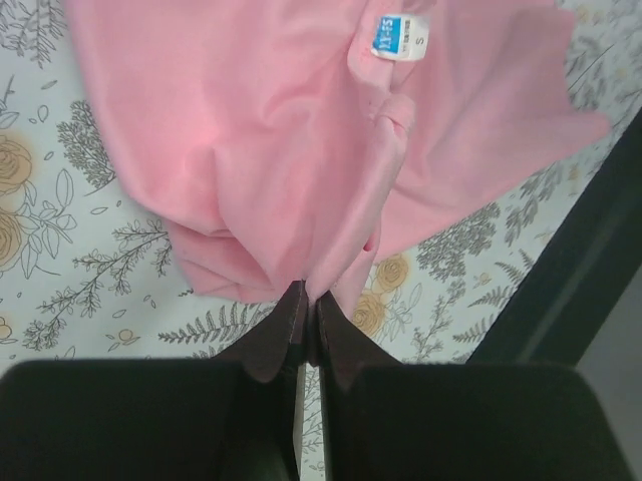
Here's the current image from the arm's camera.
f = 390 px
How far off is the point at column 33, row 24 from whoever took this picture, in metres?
0.198
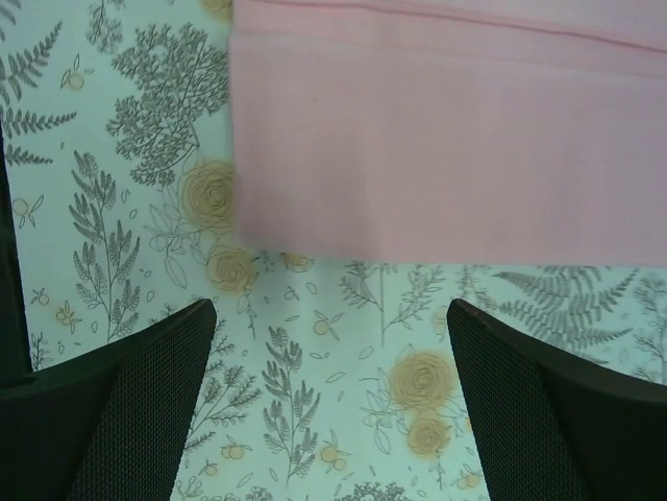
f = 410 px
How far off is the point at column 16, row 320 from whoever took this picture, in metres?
0.229
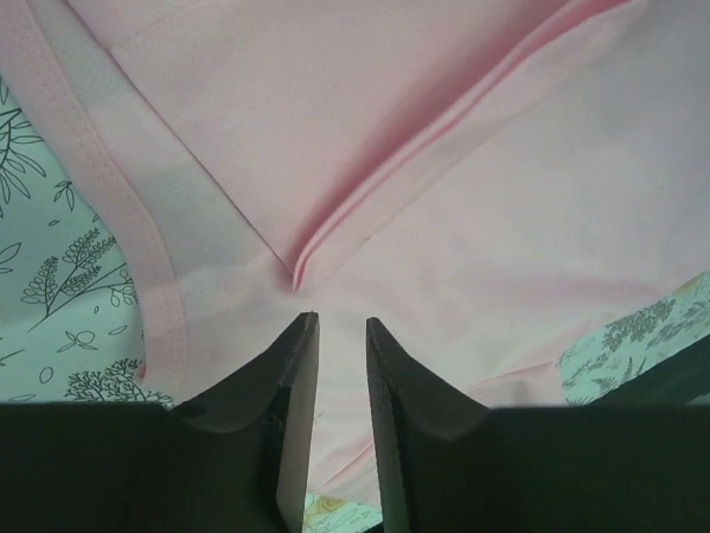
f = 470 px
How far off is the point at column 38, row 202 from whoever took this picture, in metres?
0.135
